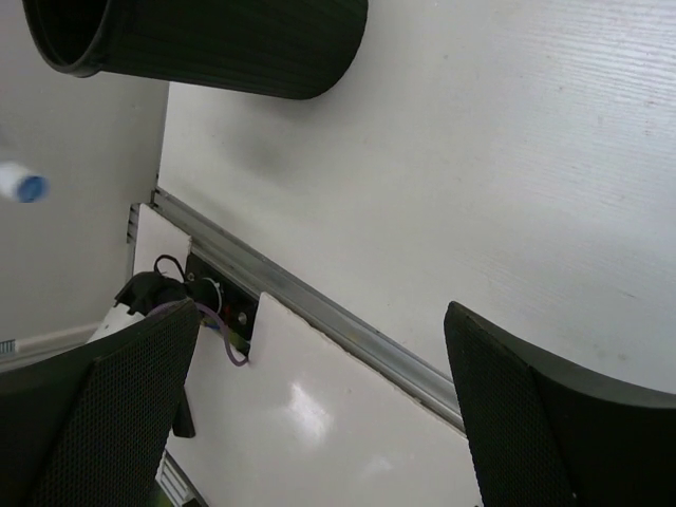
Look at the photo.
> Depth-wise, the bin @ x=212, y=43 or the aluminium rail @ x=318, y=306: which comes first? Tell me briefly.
Looks like the bin.
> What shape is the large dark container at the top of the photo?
It is roughly cylindrical, with a round open end.
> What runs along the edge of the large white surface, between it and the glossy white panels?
A grey metal rail runs along the edge of the white surface.
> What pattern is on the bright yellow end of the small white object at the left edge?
The end of that small white object is blue, not yellow, and no pattern can be made out on it.
